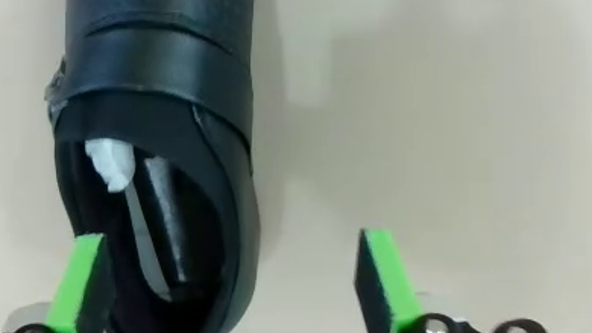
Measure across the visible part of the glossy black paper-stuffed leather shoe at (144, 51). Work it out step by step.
True span: about 6.7 cm
Opposite edges: (65, 52), (249, 51)
Apparent span = sqrt((249 - 65)^2 + (52 - 51)^2) = 184 px
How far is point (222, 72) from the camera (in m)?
0.184
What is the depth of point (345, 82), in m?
0.249
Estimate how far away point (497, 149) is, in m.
0.242
